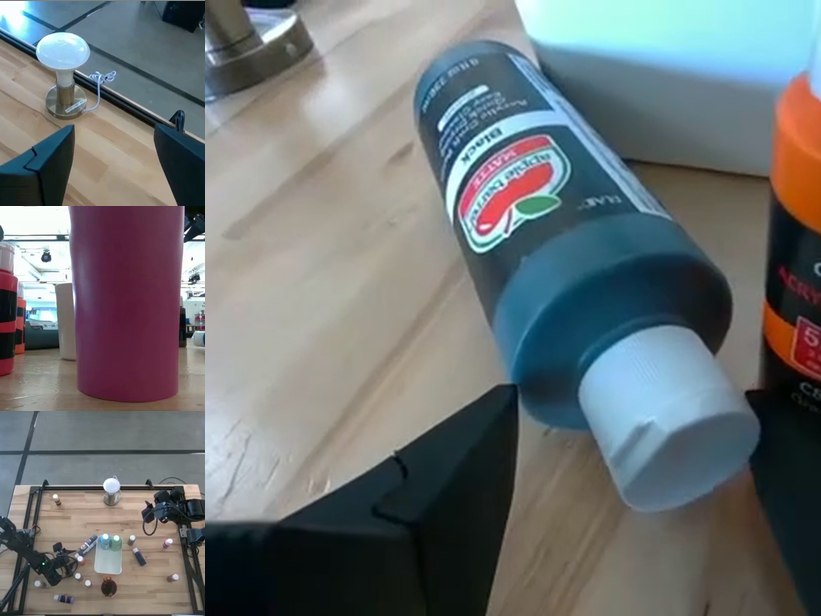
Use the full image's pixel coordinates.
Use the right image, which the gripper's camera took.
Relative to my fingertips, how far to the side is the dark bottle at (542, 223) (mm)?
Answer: Around 17 mm left.
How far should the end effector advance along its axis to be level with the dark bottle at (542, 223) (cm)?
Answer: 0.9 cm along the approach axis.
